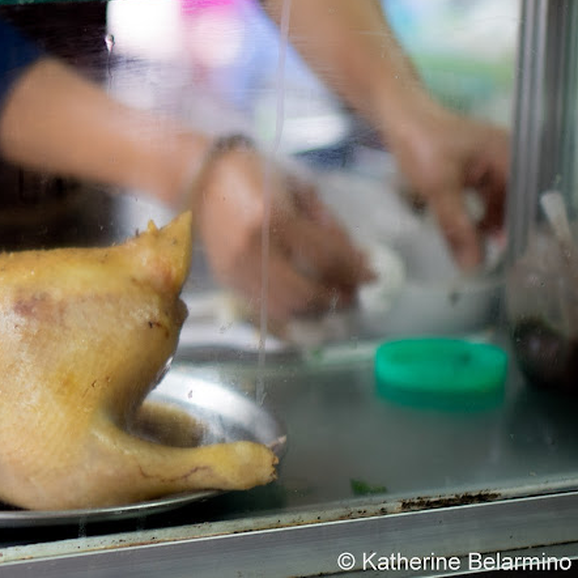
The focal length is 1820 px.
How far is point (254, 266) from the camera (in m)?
1.192
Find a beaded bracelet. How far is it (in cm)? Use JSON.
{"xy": [209, 161], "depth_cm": 116.7}
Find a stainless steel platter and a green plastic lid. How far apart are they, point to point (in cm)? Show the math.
Stainless steel platter: pixel (173, 392), depth ≈ 117.9 cm
Green plastic lid: pixel (440, 370), depth ≈ 125.5 cm
Difference across the image ≈ 18.9 cm
Depth difference = 125.5 − 117.9 = 7.6 cm
Straight-line distance = √(difference across the image² + depth difference²) = √(18.9² + 7.6²) = 20.4 cm
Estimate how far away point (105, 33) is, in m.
1.125
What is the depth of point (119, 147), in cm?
114.7
